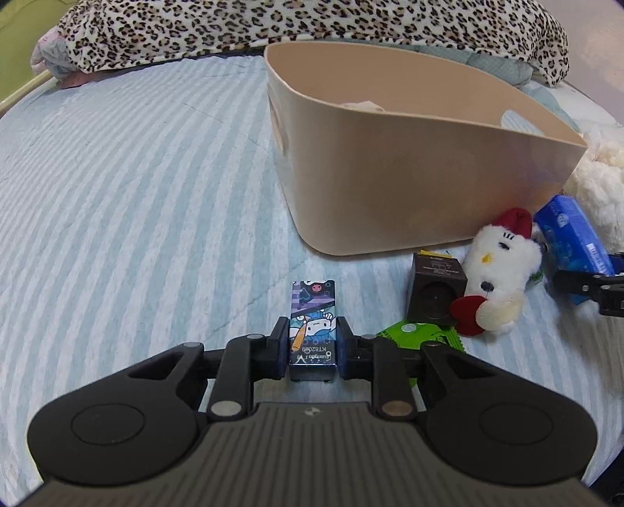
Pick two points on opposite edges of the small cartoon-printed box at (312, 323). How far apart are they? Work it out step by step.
Real span ≈ 5.2 cm
Edges: (312, 281), (312, 381)
Span in pixels = 381 - 281 = 100 px
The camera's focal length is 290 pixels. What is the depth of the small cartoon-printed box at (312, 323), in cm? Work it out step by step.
Depth = focal length · real span / span in pixels = 290 · 5.2 / 100 = 15.1 cm
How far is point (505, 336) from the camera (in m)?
0.17
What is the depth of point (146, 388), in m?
0.06
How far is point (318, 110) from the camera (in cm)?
12.1
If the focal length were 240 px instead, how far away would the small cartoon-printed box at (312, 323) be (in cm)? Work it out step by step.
Depth = focal length · real span / span in pixels = 240 · 5.2 / 100 = 12.5 cm
